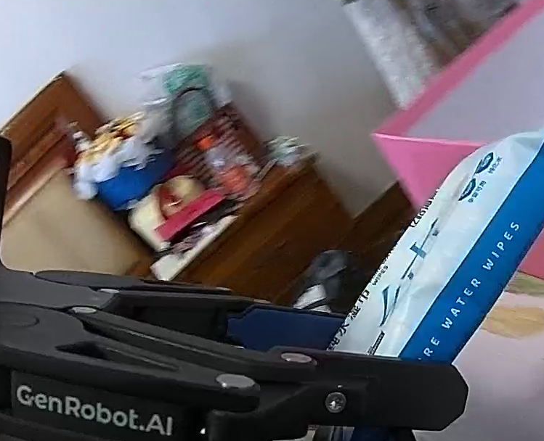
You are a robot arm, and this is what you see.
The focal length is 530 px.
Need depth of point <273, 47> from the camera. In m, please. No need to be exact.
1.56 m
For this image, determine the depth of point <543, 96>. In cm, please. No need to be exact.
43 cm
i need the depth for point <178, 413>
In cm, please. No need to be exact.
8 cm
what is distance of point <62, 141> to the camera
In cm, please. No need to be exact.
138 cm
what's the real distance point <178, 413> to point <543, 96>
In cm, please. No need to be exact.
45 cm
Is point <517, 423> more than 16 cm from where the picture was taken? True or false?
true
